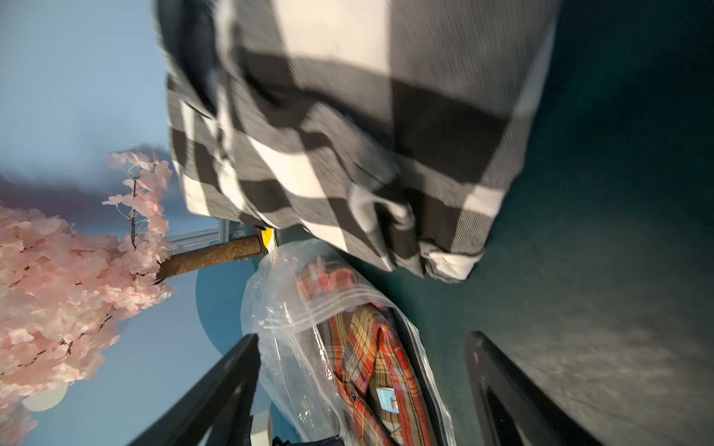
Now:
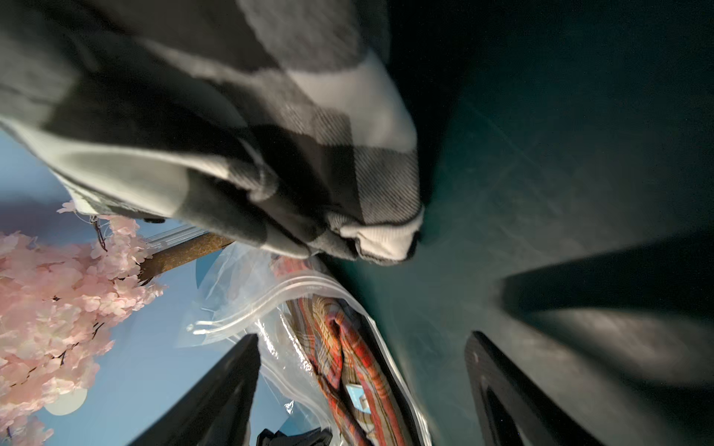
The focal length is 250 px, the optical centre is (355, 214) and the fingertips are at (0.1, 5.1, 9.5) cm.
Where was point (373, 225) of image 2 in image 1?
[455, 253]
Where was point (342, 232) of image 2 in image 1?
[430, 255]
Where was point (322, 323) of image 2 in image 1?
[362, 332]
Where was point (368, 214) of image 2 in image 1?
[455, 246]
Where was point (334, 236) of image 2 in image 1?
[418, 258]
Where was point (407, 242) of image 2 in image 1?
[469, 268]
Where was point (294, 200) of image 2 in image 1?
[416, 232]
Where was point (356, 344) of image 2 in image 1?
[398, 349]
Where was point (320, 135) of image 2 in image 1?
[448, 201]
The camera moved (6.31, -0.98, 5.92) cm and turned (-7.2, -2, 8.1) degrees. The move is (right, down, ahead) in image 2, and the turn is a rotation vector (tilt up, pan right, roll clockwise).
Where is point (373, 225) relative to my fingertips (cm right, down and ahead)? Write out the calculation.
Match in image 1: (455, 253)
Lens distortion: small
With the camera's turn undone = (455, 253) rotated by (7.2, 2, -8.1) degrees = (467, 207)
Disparity in x = 467 - 373 = 94 px
Pixels from centre = 467 - 355 = 112 px
Depth = (focal length * move right - pixels from centre * move ahead) / disparity = (250 * 6.31 - 112 * 5.92) / 94 = (1577.5 - 663.04) / 94 = 914.46 / 94 = 9.7 cm
Right of the camera = (x - centre x) * depth / focal length = (373 - 355) * 9.7 / 250 = 0.7 cm
Down from the camera = (y - centre y) * depth / focal length = (225 - 214) * 9.7 / 250 = 0.4 cm
From the fingertips = (right, down, depth) - fingertips = (0.7, 0.4, 9.7) - (0.1, 5.1, 9.5) = (0.6, -4.7, 0.2) cm
Would closing now pinch that exact spot? no
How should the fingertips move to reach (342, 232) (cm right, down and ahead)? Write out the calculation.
Match in image 1: (430, 255)
Lens distortion: small
With the camera's turn undone = (430, 255) rotated by (7.2, 2, -8.1) degrees = (442, 212)
Disparity in x = 442 - 342 = 100 px
Pixels from centre = 442 - 355 = 87 px
Depth = (focal length * move right - pixels from centre * move ahead) / disparity = (250 * 6.31 - 87 * 5.92) / 100 = (1577.5 - 515.04) / 100 = 1062.46 / 100 = 10.6 cm
Right of the camera = (x - centre x) * depth / focal length = (342 - 355) * 10.6 / 250 = -0.6 cm
Down from the camera = (y - centre y) * depth / focal length = (232 - 214) * 10.6 / 250 = 0.8 cm
From the fingertips = (right, down, depth) - fingertips = (-0.6, 0.8, 10.6) - (0.1, 5.1, 9.5) = (-0.7, -4.3, 1.1) cm
Would closing now pinch that exact spot? no
